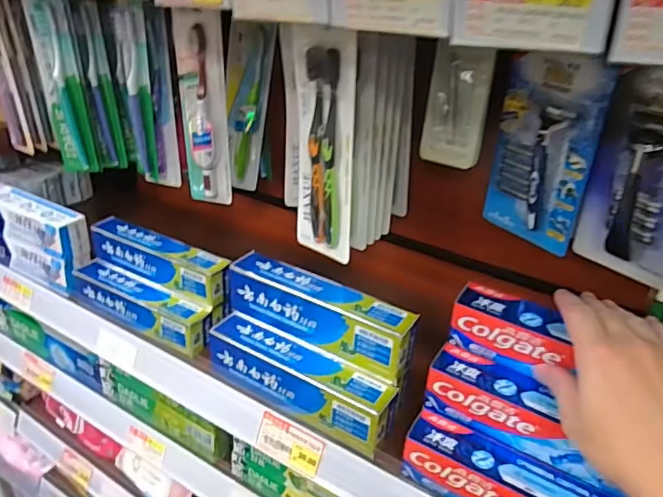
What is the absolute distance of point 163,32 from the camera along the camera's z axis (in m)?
0.566

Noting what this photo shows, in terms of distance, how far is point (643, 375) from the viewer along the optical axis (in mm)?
326

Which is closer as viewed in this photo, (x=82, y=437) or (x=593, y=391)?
(x=593, y=391)

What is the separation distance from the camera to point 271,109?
24.32 inches

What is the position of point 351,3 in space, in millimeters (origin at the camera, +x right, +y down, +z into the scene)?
(12, -153, 325)

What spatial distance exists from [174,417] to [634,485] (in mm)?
501

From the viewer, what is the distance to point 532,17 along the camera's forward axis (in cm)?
27.7

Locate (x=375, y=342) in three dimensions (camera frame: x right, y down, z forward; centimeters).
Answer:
(3.9, 8.2, 45.7)

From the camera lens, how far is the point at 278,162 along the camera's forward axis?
24.91 inches

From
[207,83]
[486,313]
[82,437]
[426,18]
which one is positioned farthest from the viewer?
[82,437]

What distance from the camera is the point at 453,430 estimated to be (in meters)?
0.435

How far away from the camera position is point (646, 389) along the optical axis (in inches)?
12.60

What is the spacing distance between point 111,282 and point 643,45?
553 mm

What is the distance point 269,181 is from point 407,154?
0.199 m

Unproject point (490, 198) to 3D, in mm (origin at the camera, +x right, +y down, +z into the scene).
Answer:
(168, -53, 552)

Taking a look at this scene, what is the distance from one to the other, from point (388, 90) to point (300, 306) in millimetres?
220

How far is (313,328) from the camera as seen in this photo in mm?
490

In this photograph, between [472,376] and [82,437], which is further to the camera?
[82,437]

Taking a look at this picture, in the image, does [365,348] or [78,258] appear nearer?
[365,348]

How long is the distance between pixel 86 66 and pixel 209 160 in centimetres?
18.2

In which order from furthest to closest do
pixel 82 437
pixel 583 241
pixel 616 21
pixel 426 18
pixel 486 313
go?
pixel 82 437
pixel 583 241
pixel 486 313
pixel 426 18
pixel 616 21

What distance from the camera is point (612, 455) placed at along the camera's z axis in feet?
1.041

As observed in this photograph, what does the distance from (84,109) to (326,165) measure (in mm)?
340
